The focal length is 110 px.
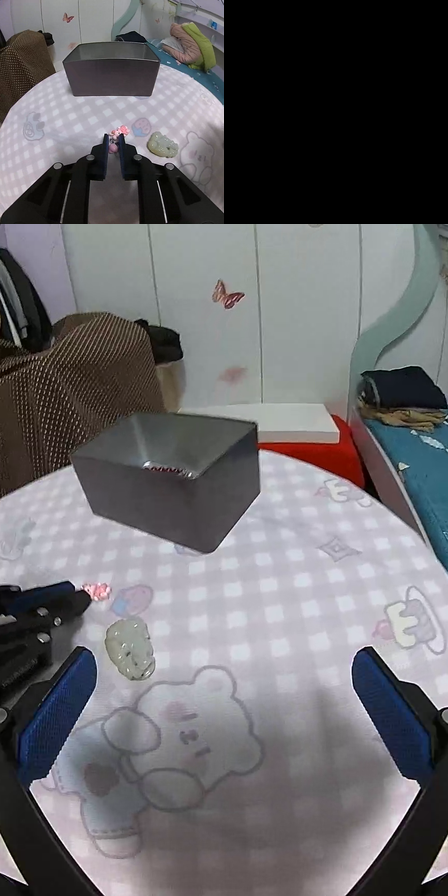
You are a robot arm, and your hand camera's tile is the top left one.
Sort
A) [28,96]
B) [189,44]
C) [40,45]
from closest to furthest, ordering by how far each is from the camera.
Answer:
[28,96] → [40,45] → [189,44]

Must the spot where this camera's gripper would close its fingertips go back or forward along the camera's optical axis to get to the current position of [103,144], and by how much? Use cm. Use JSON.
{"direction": "back", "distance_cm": 3.2}

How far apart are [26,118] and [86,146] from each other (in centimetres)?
13.6

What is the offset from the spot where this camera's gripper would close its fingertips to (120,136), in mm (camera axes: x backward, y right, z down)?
(16, 7, -7)

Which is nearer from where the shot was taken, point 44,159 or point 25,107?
point 44,159

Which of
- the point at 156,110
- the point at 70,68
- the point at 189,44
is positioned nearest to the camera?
the point at 70,68

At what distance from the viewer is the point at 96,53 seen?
0.201 m

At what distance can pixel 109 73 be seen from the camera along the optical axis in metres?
0.143

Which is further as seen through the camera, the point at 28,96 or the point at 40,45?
the point at 40,45

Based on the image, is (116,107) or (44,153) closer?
(44,153)

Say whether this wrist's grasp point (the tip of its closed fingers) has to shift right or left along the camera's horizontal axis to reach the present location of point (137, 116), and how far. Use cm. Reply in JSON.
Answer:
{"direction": "right", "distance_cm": 3.5}

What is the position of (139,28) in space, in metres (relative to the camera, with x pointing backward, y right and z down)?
(-1.055, 0.364, -1.124)

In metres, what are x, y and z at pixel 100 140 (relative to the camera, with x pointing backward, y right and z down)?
(-0.130, -0.015, 0.036)

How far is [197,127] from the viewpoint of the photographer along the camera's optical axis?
133 millimetres

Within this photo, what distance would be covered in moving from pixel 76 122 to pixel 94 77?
7.0cm

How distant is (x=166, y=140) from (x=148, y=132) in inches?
1.07

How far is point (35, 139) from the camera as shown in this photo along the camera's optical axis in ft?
0.418

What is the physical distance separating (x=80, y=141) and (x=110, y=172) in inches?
2.17

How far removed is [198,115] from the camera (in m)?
0.148

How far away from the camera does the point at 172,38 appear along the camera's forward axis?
0.913m

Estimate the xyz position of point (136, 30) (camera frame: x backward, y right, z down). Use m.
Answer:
(-1.076, 0.325, -1.085)

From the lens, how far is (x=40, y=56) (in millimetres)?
517

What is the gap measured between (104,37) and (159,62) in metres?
1.250

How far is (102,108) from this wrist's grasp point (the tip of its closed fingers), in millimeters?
51

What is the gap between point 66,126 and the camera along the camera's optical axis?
0.471 ft

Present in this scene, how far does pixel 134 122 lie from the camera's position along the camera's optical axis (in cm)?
14.5

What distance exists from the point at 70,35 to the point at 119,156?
49.51 inches
